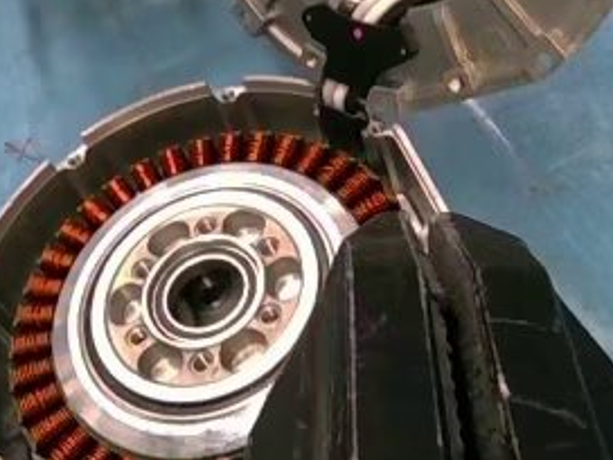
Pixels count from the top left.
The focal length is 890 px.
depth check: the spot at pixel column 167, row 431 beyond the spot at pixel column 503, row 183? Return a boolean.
false

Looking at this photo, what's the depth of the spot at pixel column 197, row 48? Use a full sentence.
The z-distance from the camera to the spot at pixel column 197, row 48 is 8.9 in.

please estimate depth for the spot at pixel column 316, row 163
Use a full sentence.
The camera is separated from the spot at pixel column 316, row 163 by 6.7 in.

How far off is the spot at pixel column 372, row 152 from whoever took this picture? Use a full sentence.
The distance from the camera to the spot at pixel column 372, row 152 is 6.7 in.

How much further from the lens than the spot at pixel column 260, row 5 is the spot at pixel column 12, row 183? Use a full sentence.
With the spot at pixel column 260, row 5 set to zero depth, the spot at pixel column 12, row 183 sits at 1.7 in.

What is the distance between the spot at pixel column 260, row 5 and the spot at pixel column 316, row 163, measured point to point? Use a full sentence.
The 3D distance between the spot at pixel column 260, row 5 and the spot at pixel column 316, row 163 comes to 1.3 in.

